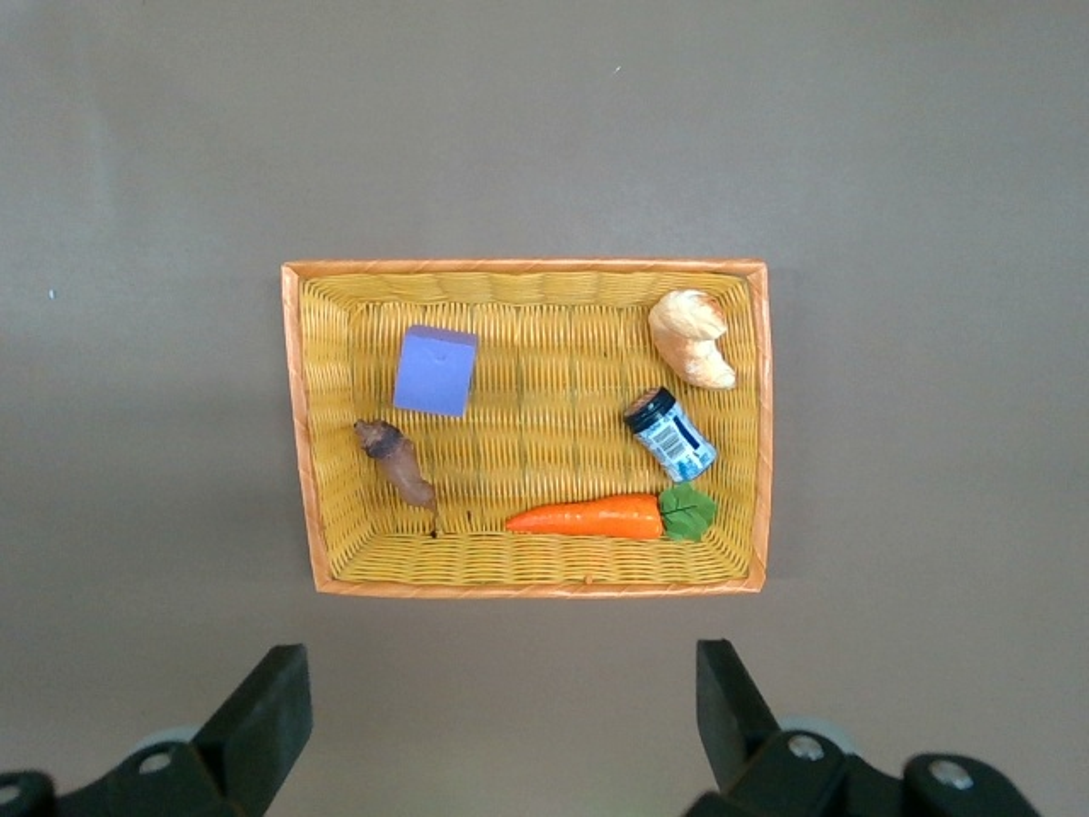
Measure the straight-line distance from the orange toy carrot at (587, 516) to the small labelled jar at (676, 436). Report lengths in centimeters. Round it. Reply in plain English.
The 3D distance between the orange toy carrot at (587, 516) and the small labelled jar at (676, 436) comes to 11 centimeters.
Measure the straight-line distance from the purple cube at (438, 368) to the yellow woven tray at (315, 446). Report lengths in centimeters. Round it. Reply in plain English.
The 3D distance between the purple cube at (438, 368) and the yellow woven tray at (315, 446) comes to 12 centimeters.
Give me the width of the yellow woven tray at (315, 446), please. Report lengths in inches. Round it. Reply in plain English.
From the image, the width of the yellow woven tray at (315, 446) is estimated at 11 inches.
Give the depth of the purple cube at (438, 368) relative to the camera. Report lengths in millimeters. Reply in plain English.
In camera coordinates, the purple cube at (438, 368) has a depth of 537 millimeters.
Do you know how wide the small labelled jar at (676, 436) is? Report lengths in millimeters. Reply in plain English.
The small labelled jar at (676, 436) has a width of 42 millimeters.
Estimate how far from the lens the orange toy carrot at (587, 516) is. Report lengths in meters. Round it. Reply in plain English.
The orange toy carrot at (587, 516) lies at roughly 0.60 meters from the camera.
